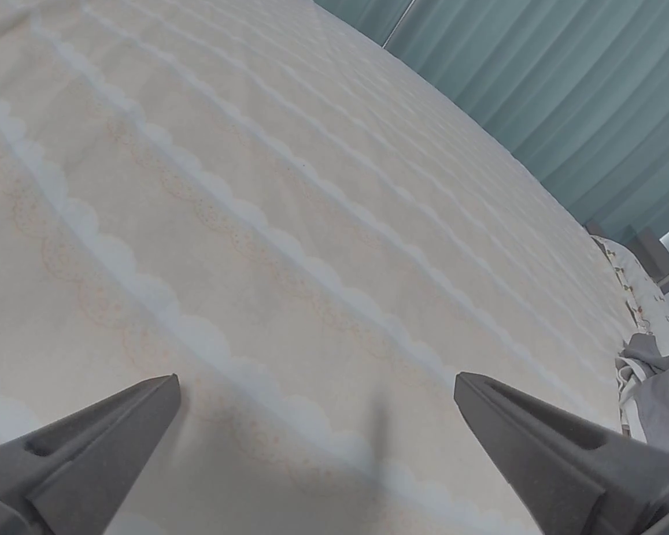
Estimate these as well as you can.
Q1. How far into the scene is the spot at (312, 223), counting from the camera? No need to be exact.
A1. Approximately 0.20 m

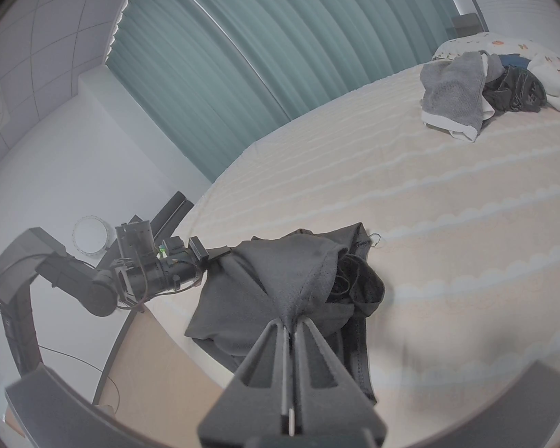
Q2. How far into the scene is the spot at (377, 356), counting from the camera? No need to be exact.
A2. Approximately 0.12 m

